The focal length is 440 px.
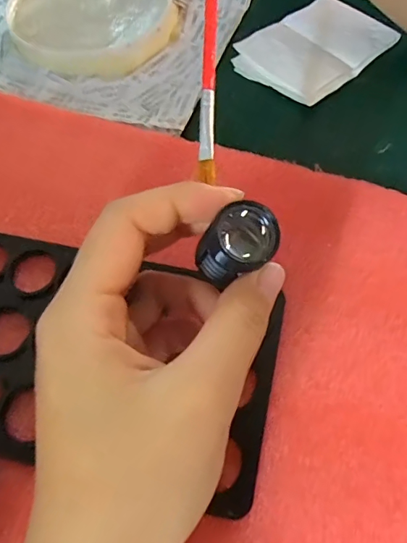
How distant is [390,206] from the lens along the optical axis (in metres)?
0.23

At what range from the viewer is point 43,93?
29.8 centimetres

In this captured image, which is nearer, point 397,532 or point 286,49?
point 397,532

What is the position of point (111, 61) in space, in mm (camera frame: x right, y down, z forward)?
(-63, -144, 296)

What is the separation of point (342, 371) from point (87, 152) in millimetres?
190

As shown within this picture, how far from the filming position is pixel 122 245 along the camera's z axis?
5.45 inches

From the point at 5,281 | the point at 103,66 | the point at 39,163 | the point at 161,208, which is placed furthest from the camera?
the point at 103,66

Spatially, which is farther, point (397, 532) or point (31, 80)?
point (31, 80)

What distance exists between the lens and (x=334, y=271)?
22.1 cm

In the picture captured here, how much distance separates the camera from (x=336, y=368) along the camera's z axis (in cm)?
19.9

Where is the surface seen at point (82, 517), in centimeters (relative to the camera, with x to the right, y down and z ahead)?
(-3.3, 6.7, 12.0)

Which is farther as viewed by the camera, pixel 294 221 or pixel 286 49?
pixel 286 49

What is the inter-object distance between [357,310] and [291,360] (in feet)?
0.14

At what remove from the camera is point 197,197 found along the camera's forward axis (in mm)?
147

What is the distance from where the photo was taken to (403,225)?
0.23 m

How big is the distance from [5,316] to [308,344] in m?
0.15

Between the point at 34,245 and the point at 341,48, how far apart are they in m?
0.24

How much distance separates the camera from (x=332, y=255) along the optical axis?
0.23 meters

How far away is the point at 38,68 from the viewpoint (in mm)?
302

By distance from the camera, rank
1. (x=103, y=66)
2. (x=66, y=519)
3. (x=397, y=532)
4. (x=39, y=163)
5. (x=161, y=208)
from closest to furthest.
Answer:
(x=66, y=519), (x=161, y=208), (x=397, y=532), (x=39, y=163), (x=103, y=66)

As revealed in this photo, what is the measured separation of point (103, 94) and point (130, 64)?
0.03 metres

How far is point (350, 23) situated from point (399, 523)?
1.029ft

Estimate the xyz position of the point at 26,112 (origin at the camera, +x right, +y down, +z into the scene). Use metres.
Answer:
(-0.112, -0.101, 0.275)
